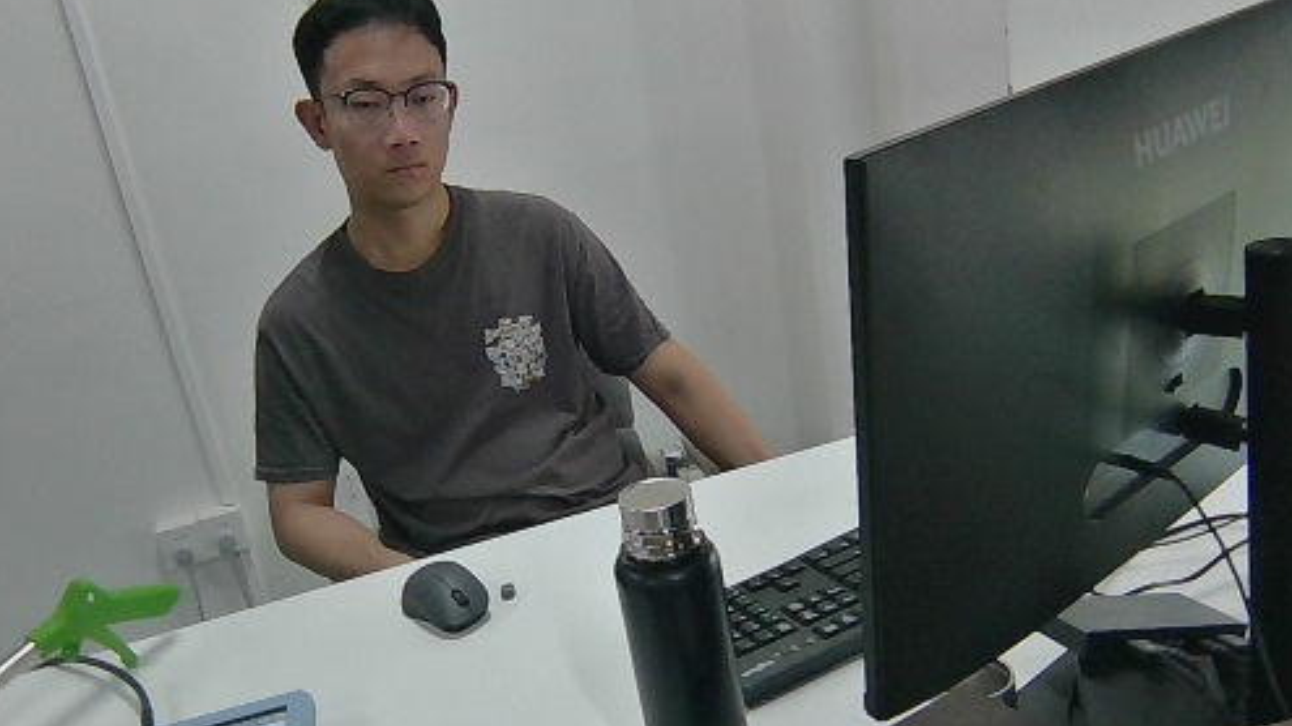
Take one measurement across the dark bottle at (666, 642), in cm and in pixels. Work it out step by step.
Actual size ≈ 6.3 cm
Opposite edges: (630, 649), (725, 633)
Apparent size = √((725 − 630)² + (649 − 633)²) = 96 px
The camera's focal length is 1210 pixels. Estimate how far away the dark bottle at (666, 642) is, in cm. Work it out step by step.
Depth = focal length × actual size / apparent size = 1210 × 6.3 / 96 = 79.4 cm
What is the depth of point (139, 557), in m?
2.426
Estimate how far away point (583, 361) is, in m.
1.606
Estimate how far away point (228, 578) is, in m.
2.467
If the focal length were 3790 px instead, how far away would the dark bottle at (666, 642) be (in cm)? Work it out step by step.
Depth = focal length × actual size / apparent size = 3790 × 6.3 / 96 = 248.7 cm
